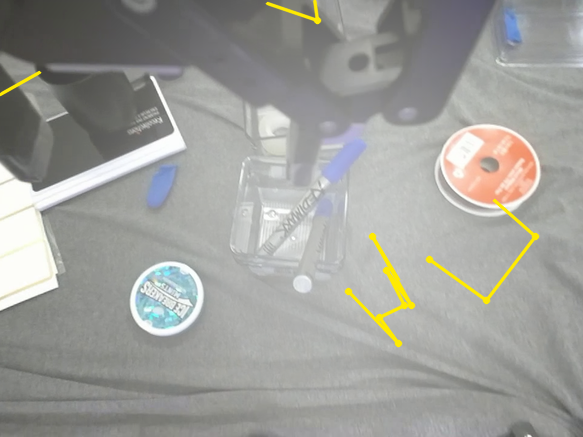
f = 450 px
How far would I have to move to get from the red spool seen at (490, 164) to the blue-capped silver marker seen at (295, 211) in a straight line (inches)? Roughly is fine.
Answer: 9
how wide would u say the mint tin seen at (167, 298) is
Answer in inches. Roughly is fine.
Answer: 3
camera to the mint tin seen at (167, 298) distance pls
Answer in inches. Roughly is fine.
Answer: 18
